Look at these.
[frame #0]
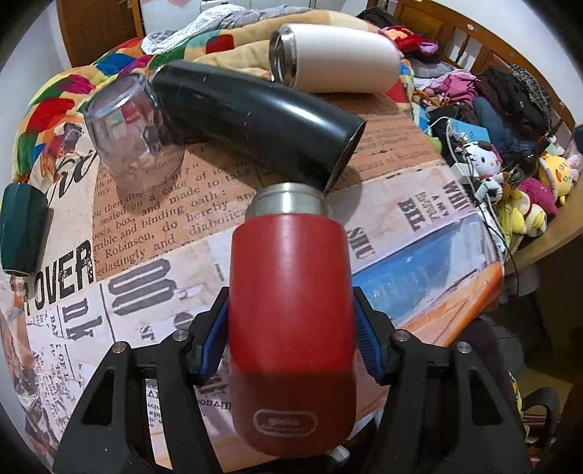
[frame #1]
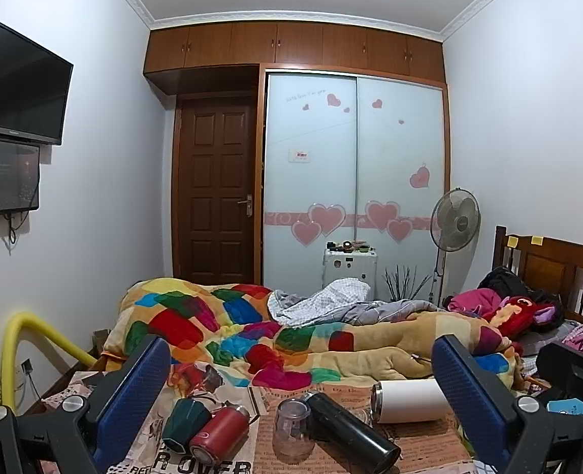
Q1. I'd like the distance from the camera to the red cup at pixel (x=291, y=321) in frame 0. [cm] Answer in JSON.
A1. {"estimate_cm": 7.9}

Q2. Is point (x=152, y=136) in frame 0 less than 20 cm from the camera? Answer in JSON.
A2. {"estimate": true}

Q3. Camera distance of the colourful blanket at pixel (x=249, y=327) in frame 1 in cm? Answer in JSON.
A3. {"estimate_cm": 110.6}

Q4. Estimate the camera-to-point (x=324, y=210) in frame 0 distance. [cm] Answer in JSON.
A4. {"estimate_cm": 10.8}

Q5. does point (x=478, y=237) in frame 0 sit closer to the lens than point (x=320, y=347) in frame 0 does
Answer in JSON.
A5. {"estimate": false}

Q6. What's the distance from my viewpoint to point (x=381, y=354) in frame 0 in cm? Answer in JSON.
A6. {"estimate_cm": 6.7}

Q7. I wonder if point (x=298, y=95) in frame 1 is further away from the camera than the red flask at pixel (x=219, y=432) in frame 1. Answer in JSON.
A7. {"estimate": true}

